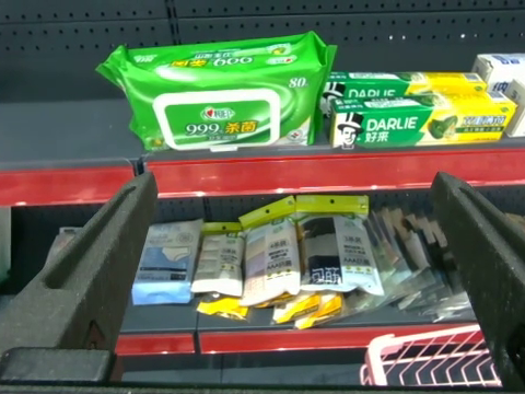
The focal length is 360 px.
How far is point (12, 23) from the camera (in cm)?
56.1
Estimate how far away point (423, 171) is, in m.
0.414
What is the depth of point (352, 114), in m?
0.374
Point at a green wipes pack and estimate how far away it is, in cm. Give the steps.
Position in the image: (223, 94)
Opposite edges: (129, 101), (322, 87)
Size in the image = √((322 - 129)² + (101 - 87)²) = 194 px
True size ≈ 18.0 cm
Depth = focal length × true size / size in the image = 360 × 18.0 / 194 = 33.4 cm
